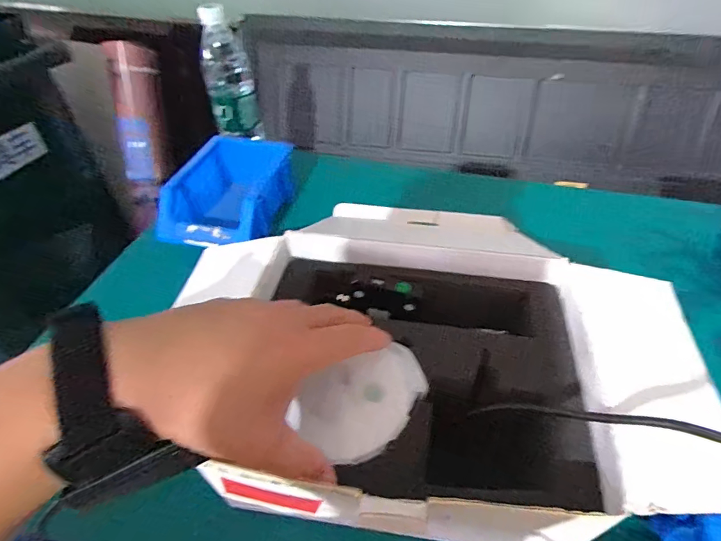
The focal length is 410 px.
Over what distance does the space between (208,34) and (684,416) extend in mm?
709

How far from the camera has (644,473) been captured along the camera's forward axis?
0.24m

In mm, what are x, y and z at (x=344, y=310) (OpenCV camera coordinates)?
(-11, 30, 310)

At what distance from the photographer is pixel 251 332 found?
0.23 metres

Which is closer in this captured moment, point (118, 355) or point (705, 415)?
point (118, 355)

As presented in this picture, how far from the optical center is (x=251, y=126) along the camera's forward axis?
27.58 inches

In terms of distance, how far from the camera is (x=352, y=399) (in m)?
0.30

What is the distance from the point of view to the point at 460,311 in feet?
1.25

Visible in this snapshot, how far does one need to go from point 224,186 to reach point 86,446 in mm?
526

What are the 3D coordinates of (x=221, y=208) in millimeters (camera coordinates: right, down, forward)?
(-212, -95, 653)

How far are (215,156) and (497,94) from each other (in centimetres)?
58.8

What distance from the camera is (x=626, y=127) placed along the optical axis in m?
0.84

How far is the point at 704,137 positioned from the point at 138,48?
1483mm

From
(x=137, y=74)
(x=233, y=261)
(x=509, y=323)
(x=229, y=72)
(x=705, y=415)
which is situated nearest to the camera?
(x=705, y=415)

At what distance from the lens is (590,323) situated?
0.31m

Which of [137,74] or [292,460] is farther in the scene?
[137,74]

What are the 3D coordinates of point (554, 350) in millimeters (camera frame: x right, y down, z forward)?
(159, 65, 330)

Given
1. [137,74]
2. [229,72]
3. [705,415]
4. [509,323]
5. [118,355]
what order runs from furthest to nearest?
[137,74]
[229,72]
[509,323]
[705,415]
[118,355]

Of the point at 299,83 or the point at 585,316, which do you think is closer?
the point at 585,316

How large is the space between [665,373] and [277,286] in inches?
12.62

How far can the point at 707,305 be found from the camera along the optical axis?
0.45 meters

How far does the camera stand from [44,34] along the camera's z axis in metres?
1.31

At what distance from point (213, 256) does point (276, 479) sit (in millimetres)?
228
